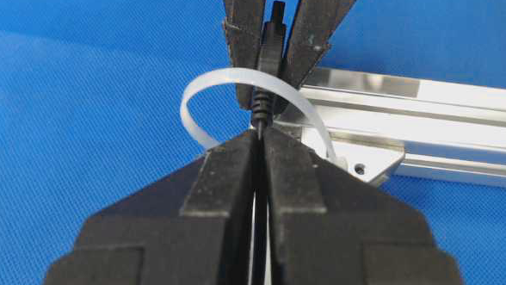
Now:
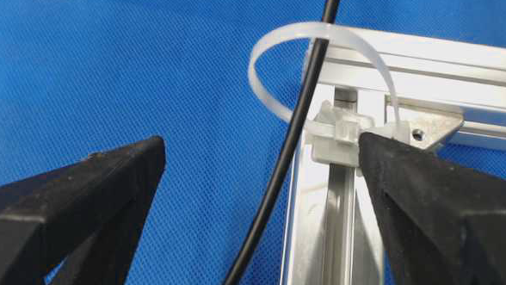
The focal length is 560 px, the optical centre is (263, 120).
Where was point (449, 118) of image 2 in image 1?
[390, 151]
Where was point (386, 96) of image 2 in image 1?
[328, 131]
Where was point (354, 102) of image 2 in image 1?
[299, 137]
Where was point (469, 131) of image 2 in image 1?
[414, 163]
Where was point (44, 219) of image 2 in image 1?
on the gripper
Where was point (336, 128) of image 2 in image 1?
hidden
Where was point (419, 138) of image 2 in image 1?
[361, 171]
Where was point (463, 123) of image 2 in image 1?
[405, 155]
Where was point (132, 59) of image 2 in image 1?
[86, 99]
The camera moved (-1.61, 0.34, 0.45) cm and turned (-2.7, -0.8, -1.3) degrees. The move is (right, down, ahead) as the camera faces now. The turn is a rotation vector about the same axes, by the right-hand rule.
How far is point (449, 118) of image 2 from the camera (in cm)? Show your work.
In image 1: (390, 151)
Lens distortion: small
Without the rotation = (390, 151) rotated by (2.7, 0.8, 1.3) degrees = (398, 128)
Shift in x = 398 − 449 = -51 px
Pixels from centre = 398 − 263 = 135 px
Depth = (focal length × move right − pixels from centre × move ahead) ÷ shift = (560 × (-1.61) − 135 × 0.45) ÷ (-51) = (-901.6 − 60.75) ÷ (-51) = -962.35 ÷ (-51) = 18.9 cm
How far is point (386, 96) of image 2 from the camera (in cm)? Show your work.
In image 1: (328, 131)
Lens distortion: small
Without the rotation = (328, 131) rotated by (2.7, 0.8, 1.3) degrees = (336, 106)
Shift in x = 336 − 386 = -50 px
Pixels from centre = 336 − 263 = 73 px
Depth = (focal length × move right − pixels from centre × move ahead) ÷ shift = (560 × (-1.61) − 73 × 0.45) ÷ (-50) = (-901.6 − 32.85) ÷ (-50) = -934.45 ÷ (-50) = 18.7 cm
